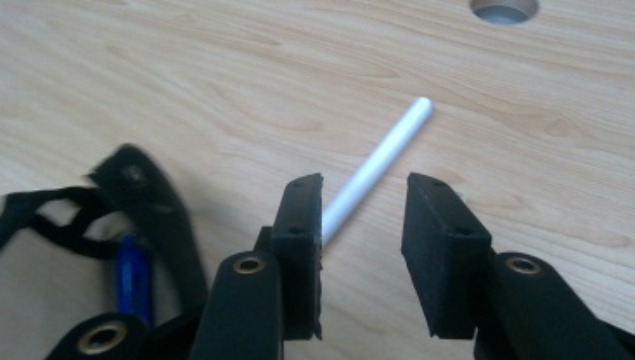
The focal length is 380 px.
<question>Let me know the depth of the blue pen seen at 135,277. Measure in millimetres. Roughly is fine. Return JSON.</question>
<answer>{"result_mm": 199}</answer>
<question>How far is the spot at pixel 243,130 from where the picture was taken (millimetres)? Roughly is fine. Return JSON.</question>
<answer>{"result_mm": 252}</answer>
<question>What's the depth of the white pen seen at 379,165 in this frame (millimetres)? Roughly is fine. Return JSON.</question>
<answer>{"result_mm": 211}</answer>
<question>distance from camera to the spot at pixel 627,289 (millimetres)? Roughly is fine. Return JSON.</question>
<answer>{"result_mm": 165}</answer>
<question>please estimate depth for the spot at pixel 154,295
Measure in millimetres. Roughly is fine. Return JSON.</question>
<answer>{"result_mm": 198}</answer>
